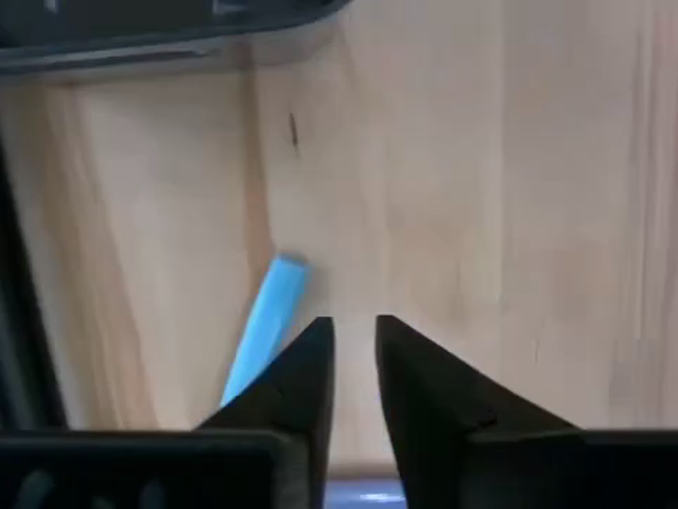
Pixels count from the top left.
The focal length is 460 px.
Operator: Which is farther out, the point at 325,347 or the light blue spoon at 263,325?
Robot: the light blue spoon at 263,325
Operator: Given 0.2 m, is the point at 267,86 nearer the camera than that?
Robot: yes
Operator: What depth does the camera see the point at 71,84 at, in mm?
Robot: 154 mm
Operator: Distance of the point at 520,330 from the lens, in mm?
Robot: 186 mm
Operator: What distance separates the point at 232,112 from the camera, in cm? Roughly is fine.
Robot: 16 cm
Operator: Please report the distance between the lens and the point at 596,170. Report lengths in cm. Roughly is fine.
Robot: 17 cm
